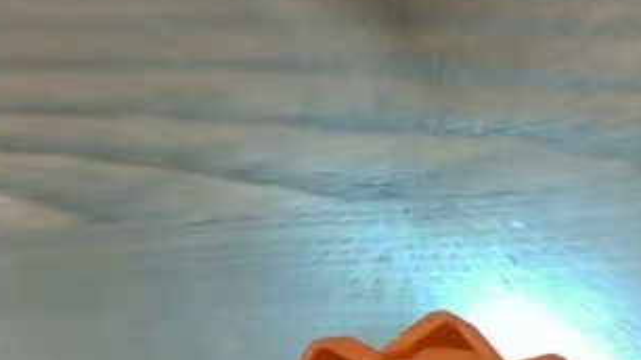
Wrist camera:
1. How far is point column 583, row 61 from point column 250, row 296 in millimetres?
117
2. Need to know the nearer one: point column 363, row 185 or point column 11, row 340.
point column 363, row 185
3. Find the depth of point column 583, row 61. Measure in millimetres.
173
